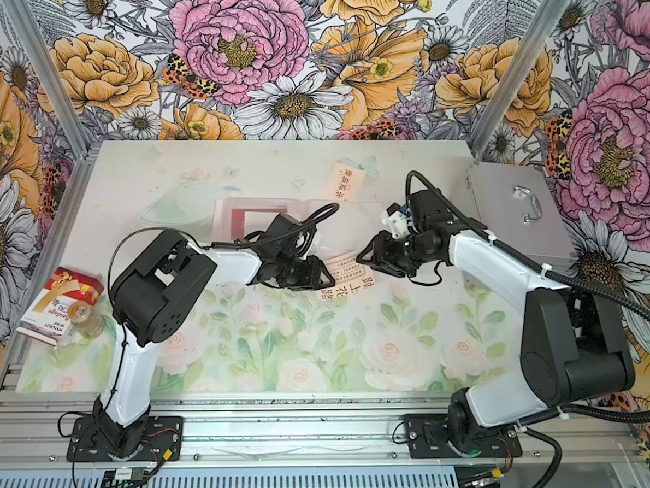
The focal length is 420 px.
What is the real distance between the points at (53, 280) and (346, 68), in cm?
86.7
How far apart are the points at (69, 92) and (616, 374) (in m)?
1.228
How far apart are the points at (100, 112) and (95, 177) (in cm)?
18.8
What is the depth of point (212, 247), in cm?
62.0
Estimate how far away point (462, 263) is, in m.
0.635
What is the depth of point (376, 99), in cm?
116.4
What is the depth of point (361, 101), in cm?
116.5
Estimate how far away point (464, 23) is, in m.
0.991
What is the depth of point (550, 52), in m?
0.967
